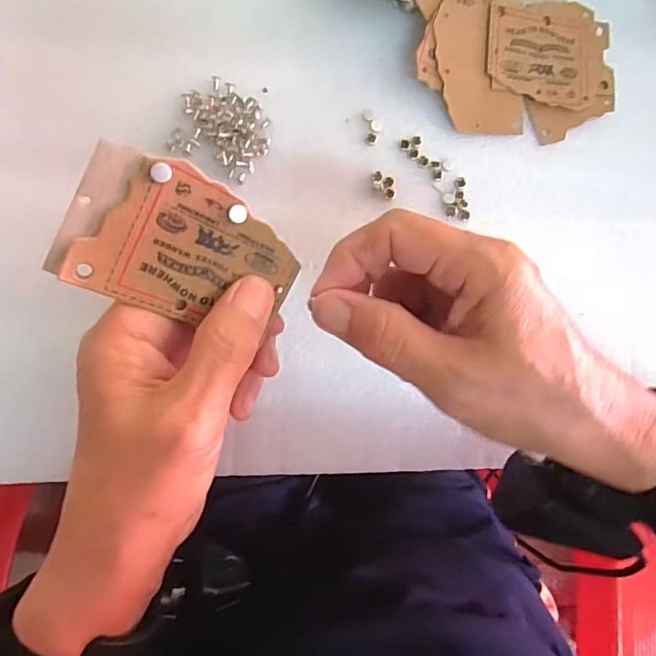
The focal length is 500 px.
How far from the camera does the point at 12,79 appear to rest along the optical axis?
0.26 meters

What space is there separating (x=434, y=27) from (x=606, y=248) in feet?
0.53

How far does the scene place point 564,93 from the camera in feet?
0.95

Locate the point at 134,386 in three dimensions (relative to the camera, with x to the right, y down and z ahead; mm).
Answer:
(-69, 21, 182)

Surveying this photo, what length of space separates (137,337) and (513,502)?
7.05 inches

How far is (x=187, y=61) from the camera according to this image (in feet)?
0.89

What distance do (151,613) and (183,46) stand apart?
0.28m

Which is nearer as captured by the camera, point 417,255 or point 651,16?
point 417,255

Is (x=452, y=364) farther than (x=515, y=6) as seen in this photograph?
No

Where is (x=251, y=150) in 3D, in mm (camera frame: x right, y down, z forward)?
(-41, -96, 269)

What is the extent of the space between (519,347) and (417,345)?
3.5cm

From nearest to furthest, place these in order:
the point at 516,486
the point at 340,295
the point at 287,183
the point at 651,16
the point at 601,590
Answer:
the point at 340,295 → the point at 516,486 → the point at 287,183 → the point at 651,16 → the point at 601,590

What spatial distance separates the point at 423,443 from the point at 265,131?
0.625 ft

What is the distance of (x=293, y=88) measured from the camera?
0.28 m

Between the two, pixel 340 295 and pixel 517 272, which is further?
pixel 340 295

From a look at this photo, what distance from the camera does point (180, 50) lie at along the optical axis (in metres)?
0.27

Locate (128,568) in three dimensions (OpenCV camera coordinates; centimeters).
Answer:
(-7.1, 8.6, 18.3)

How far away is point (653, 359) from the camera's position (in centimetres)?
28.5

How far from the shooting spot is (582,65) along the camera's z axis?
0.961 feet

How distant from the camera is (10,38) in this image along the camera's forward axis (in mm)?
263

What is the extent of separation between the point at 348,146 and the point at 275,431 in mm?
162

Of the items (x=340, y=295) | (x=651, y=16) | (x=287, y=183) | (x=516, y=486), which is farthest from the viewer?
(x=651, y=16)

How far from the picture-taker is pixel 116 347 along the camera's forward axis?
0.599ft
